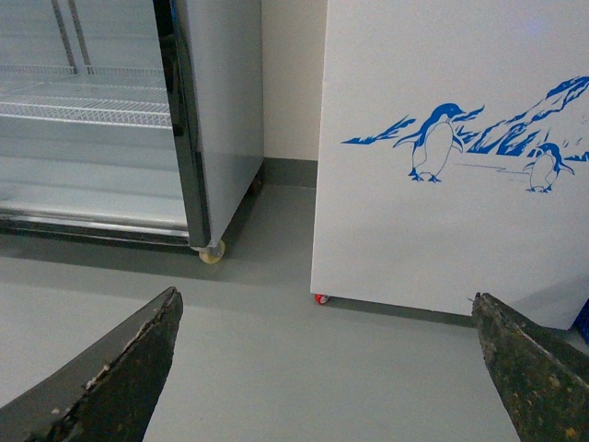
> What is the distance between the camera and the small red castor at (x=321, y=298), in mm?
approx. 807 mm
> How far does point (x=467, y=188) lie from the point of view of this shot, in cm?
approx. 57.7 cm
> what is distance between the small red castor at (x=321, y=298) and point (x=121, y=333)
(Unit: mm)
approx. 750 mm
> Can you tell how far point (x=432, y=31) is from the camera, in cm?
approx. 48.1 cm
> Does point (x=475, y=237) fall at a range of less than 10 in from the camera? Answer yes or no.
no
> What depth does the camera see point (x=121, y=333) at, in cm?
approx. 7.6 cm
